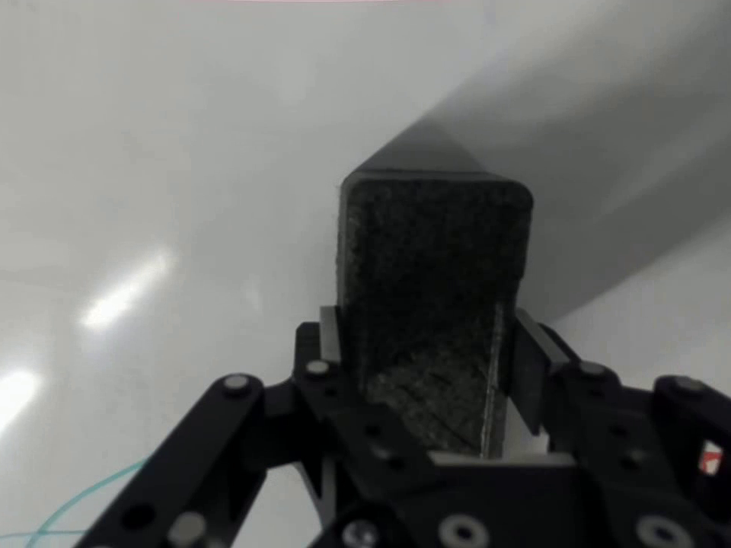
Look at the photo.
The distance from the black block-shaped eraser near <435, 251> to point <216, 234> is 6.9 cm.
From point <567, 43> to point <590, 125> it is 2.5 cm.
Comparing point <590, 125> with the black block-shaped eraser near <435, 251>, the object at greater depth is point <590, 125>.
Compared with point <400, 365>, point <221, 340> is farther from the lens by 2.3 cm.
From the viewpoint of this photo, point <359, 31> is 15.0 cm away.
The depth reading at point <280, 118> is 15.5 cm.
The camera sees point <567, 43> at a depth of 15.7 cm.
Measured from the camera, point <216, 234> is 16.1 cm away.
